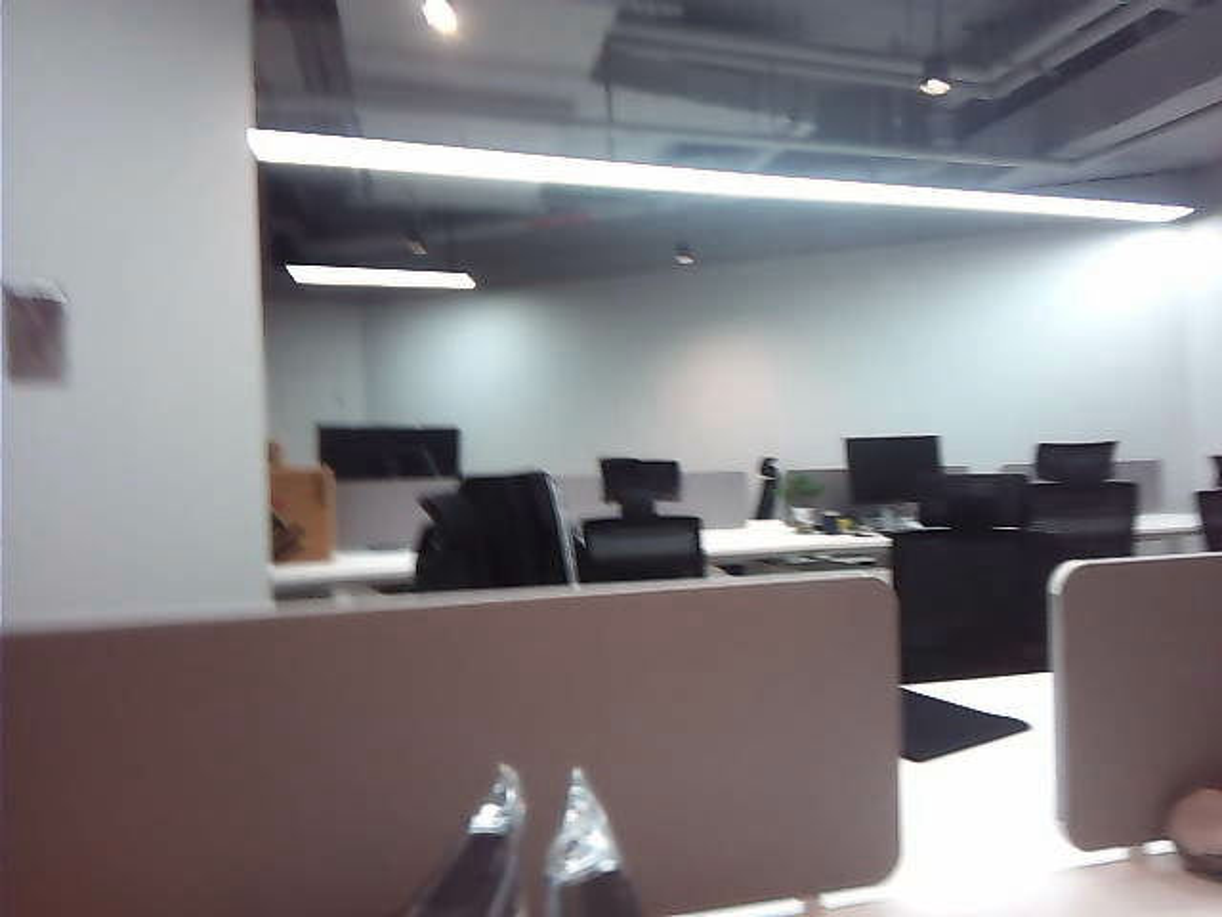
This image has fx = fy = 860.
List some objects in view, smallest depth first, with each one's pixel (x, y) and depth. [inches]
brown desk divider: [739, 740]; 33.6 in
brown desk divider: [1137, 642]; 38.3 in
black office chair: [449, 575]; 73.3 in
black office chair: [969, 585]; 91.3 in
cardboard box: [302, 499]; 111.2 in
black office chair: [1075, 501]; 112.3 in
black office chair: [619, 549]; 122.9 in
black monitor: [634, 484]; 127.7 in
green potted plant: [800, 490]; 158.3 in
black monitor: [369, 451]; 182.5 in
linear ceiling light: [340, 276]; 252.0 in

